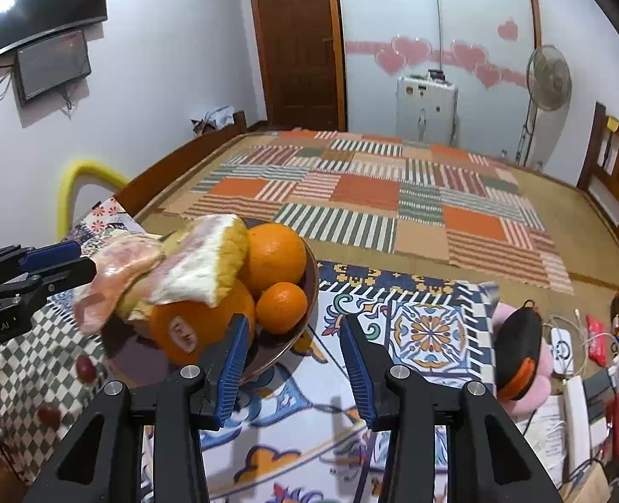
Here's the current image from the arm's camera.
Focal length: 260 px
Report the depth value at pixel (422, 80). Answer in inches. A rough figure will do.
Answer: Roughly 47 inches from the viewpoint.
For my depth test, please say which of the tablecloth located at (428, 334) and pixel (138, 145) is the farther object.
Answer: I think pixel (138, 145).
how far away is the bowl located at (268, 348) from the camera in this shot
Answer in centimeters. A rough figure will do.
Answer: Somewhere near 16 centimeters.
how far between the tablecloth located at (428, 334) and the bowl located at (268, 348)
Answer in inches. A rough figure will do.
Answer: 5 inches or so.
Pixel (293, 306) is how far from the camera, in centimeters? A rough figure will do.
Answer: Depth: 15 centimeters.
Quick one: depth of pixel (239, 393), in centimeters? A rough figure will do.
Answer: Roughly 15 centimeters.
